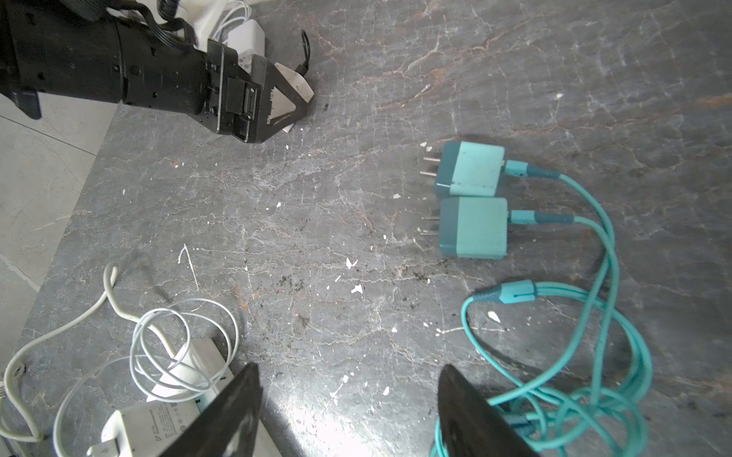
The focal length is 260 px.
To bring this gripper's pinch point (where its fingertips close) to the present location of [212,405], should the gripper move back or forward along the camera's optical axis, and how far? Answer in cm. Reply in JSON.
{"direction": "back", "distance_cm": 1.9}

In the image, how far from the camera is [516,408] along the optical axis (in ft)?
0.544

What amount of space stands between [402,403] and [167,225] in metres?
0.369

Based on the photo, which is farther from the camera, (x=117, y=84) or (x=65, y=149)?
(x=65, y=149)

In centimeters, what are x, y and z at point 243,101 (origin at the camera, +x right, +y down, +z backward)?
(-9.4, -10.5, -22.6)

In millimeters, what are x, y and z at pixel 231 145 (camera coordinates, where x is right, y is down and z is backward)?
(-164, -107, -354)

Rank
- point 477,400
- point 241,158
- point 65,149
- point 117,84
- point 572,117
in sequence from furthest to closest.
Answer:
point 65,149 > point 241,158 > point 572,117 > point 117,84 > point 477,400

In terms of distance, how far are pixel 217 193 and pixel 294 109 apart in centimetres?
15.7

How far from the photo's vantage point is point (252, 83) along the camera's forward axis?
0.718 feet

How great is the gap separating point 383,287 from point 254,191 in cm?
19.5

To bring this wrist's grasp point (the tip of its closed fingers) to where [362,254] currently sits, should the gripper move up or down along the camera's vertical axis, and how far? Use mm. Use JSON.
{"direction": "up", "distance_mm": 26}

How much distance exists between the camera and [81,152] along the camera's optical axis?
1.805ft

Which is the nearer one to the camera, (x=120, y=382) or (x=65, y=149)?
(x=120, y=382)

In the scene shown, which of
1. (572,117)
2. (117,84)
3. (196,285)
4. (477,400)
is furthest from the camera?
(196,285)

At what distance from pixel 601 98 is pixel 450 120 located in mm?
110

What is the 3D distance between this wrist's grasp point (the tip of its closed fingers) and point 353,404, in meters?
0.152

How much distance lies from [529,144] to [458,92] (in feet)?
0.262

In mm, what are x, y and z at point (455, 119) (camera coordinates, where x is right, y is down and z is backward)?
(99, -96, -240)

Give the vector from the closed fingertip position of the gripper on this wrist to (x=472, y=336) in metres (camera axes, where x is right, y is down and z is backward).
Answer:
(0.093, 0.026, -0.099)

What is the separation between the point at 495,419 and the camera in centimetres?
6.6

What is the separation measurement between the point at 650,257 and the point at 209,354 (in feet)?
1.225

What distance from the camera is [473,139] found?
230mm

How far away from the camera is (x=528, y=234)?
7.78 inches

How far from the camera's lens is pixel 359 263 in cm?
24.4

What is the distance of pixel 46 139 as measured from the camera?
504mm

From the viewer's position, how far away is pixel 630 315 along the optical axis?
166mm

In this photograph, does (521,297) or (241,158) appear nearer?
(521,297)
